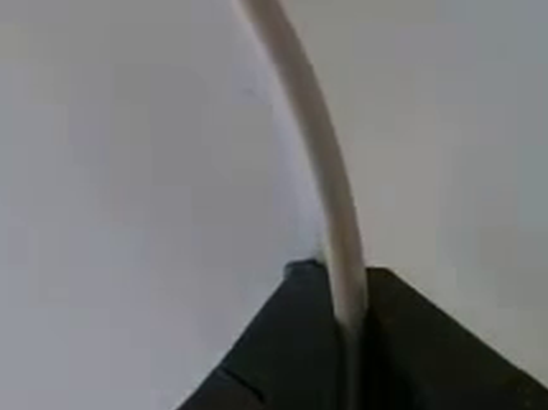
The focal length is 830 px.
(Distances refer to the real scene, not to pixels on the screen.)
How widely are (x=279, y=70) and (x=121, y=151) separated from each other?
1.45 inches

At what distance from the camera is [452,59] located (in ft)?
0.76

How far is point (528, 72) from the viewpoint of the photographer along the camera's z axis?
22.8 cm

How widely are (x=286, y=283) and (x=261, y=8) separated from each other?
3.2 cm

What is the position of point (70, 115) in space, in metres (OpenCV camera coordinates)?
(-0.030, -0.013, 0.121)

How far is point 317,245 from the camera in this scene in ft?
0.33

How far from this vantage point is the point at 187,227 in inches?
4.60

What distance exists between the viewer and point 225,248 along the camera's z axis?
11.4cm

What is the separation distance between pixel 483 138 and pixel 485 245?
33mm

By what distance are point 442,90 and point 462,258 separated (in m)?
0.05

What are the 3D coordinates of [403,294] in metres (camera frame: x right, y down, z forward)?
(0.015, 0.010, 0.096)

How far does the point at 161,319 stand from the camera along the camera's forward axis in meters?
0.13

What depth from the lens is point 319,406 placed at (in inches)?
2.75

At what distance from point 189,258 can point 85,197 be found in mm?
20

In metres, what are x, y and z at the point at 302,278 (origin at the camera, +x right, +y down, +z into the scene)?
(0.003, 0.009, 0.100)

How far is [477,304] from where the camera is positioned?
252mm

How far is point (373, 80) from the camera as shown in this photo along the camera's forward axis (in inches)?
9.47

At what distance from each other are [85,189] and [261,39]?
49 mm
